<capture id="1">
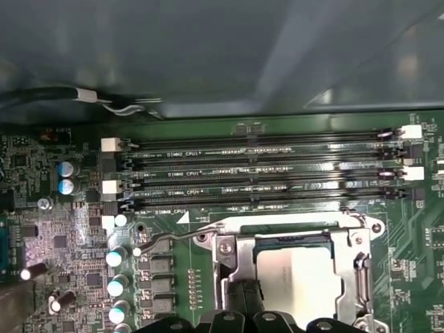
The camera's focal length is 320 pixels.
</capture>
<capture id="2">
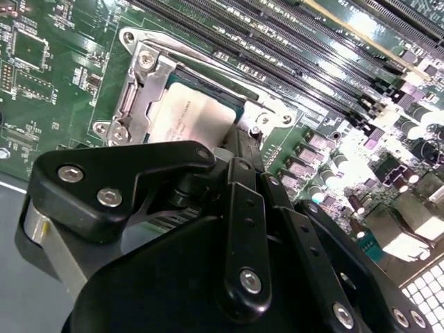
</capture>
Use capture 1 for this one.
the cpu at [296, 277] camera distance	16 centimetres
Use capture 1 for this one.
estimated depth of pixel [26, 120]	15 centimetres
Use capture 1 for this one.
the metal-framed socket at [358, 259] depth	17 centimetres
